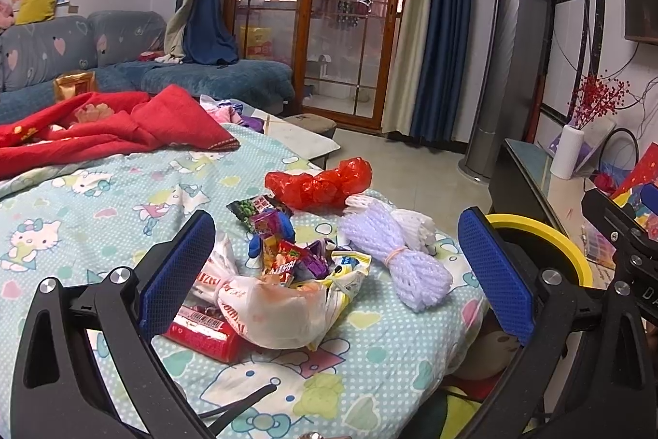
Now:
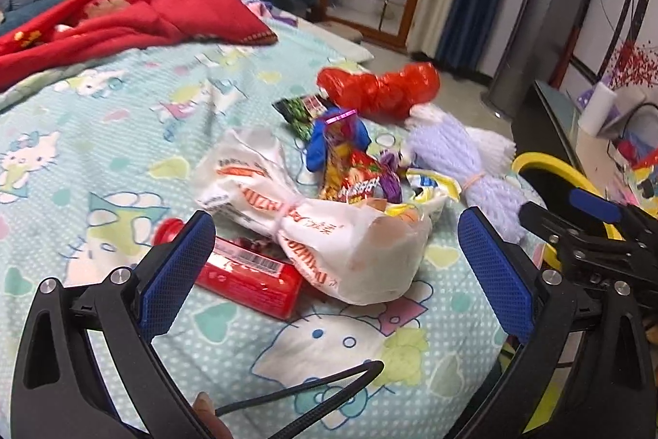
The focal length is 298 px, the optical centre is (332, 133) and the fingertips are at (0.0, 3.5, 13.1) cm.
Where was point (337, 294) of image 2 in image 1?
[252, 340]
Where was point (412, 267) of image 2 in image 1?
[304, 322]
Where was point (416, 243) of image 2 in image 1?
[303, 305]
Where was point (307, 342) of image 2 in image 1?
[241, 379]
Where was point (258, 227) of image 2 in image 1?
[207, 297]
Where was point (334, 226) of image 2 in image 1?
[245, 292]
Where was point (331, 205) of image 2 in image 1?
[248, 279]
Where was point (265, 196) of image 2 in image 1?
[208, 274]
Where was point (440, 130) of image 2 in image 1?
[368, 215]
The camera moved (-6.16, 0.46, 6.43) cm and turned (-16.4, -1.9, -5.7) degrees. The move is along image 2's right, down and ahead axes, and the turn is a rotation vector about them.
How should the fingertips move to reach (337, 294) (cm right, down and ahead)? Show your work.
In image 1: (252, 340)
Lens distortion: too large to triangulate
Depth by eye ≈ 12.6 cm
Right of the camera ≈ 0.2 cm
Down from the camera ≈ 7.6 cm
From the fingertips = (right, down, depth) - fingertips = (0.2, 7.6, 12.6) - (0.0, 3.5, 13.1) = (0.2, 4.1, -0.5) cm
Between the fingers? no
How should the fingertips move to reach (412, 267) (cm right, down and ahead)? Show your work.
In image 1: (304, 322)
Lens distortion: too large to triangulate
Depth by eye ≈ 13.3 cm
Right of the camera ≈ 4.0 cm
Down from the camera ≈ 6.6 cm
From the fingertips = (right, down, depth) - fingertips = (4.0, 6.6, 13.3) - (0.0, 3.5, 13.1) = (4.0, 3.1, 0.2) cm
Between the fingers? no
